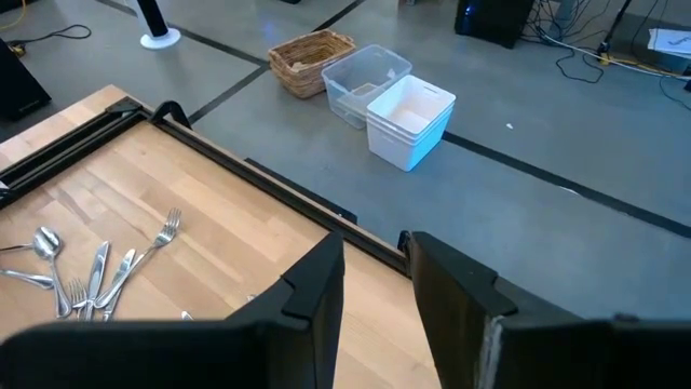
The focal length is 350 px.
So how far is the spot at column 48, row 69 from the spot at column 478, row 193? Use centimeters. about 304.5 centimeters
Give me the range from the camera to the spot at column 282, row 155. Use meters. about 1.941 meters
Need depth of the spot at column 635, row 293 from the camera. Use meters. about 1.417 meters
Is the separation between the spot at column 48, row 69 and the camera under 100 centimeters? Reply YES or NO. NO
